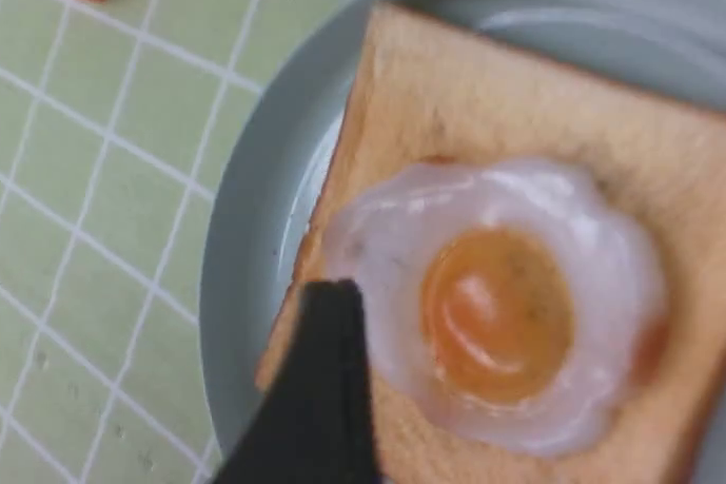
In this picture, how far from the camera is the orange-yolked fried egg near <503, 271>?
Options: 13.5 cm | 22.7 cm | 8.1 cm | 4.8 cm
22.7 cm
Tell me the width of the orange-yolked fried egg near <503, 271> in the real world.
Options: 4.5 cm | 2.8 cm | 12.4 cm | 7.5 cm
7.5 cm
